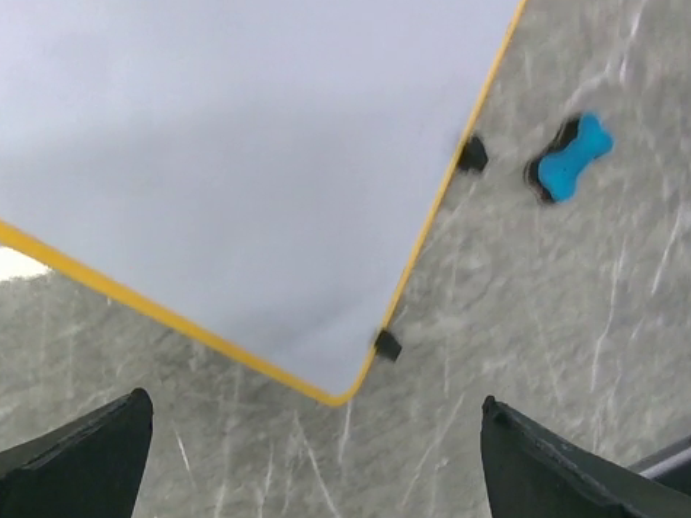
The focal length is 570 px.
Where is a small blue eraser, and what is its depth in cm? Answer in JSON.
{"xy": [569, 154], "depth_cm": 42.4}
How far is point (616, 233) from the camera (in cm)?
47.0
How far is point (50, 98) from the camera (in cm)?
16.8
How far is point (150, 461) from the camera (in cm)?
35.2
